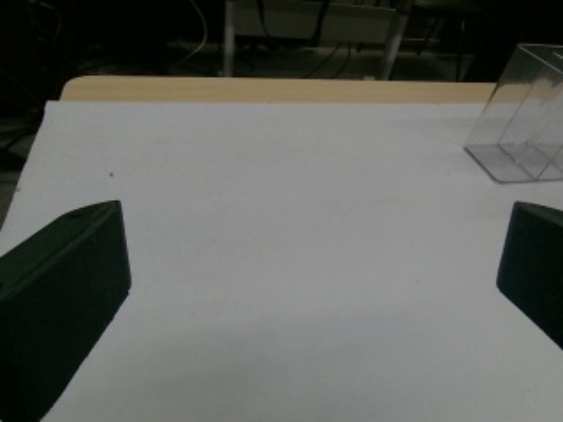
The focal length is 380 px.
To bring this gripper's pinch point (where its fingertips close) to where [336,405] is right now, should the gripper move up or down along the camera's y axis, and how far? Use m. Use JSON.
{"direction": "down", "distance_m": 0.088}

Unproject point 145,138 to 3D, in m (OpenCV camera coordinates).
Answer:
(-0.115, -0.061, 0.324)

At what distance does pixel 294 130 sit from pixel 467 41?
81.81 inches

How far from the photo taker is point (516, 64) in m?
0.31

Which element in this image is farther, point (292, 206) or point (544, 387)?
point (292, 206)

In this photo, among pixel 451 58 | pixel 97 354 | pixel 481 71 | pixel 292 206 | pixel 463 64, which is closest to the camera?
pixel 97 354

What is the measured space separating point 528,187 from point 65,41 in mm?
1779

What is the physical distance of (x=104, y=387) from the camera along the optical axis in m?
0.18

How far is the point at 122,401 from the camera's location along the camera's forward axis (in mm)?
176

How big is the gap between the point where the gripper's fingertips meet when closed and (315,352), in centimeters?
11.5

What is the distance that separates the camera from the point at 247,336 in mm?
207

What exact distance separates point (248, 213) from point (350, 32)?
1515 millimetres

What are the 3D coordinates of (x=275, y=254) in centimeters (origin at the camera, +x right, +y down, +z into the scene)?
(-0.4, 2.8, 25.1)

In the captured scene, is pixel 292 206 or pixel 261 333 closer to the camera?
pixel 261 333

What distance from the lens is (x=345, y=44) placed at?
6.900 feet

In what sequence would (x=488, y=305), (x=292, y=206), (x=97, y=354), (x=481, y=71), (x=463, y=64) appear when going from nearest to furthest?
(x=97, y=354) < (x=488, y=305) < (x=292, y=206) < (x=481, y=71) < (x=463, y=64)

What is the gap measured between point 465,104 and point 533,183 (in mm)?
145

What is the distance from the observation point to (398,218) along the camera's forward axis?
290mm

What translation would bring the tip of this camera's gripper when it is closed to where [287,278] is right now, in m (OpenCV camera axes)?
(-0.008, 0.035, 0.124)

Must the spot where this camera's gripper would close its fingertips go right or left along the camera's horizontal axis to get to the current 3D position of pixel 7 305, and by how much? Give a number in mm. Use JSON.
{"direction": "left", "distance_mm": 52}

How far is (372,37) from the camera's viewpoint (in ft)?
5.27

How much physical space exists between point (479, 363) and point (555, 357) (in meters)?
0.05

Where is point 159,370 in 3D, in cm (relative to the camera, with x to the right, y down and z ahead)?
(-6.0, 7.8, 18.8)

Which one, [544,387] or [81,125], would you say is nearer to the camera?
[544,387]

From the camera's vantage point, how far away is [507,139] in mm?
347

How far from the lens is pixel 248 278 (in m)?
0.23

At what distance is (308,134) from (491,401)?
0.25 metres
